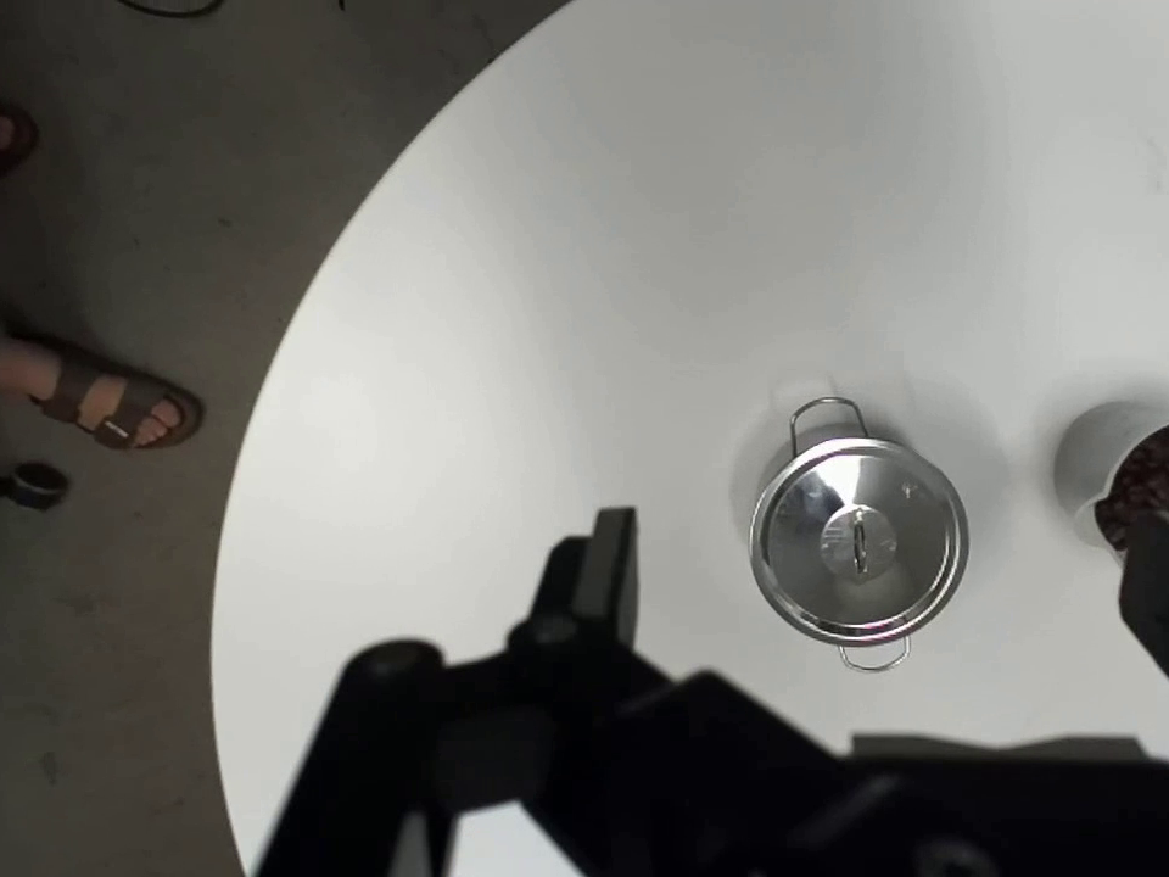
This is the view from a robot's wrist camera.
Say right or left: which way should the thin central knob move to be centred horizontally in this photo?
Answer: left
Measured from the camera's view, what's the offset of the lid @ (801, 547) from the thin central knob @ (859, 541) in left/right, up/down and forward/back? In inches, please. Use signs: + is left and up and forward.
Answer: (+1.0, -0.1, +0.2)
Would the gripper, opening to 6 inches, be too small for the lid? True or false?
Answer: false
